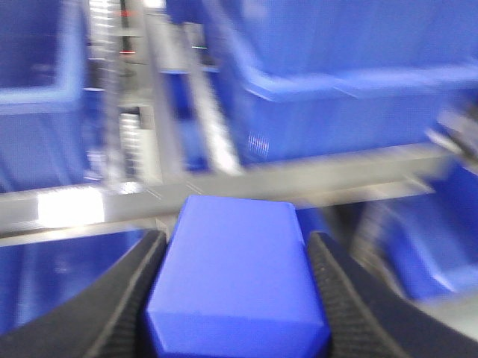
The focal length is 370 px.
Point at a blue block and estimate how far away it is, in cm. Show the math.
Pixel: (234, 294)
Opposite edges: (158, 277), (311, 277)
Apparent size = 311 - 158 = 153 px
Real size ≈ 4.0 cm
Distance from the camera = focal length × real size / apparent size = 370 × 4.0 / 153 = 9.7 cm
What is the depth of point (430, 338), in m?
0.064
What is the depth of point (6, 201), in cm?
50.0
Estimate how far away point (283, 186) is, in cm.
59.3
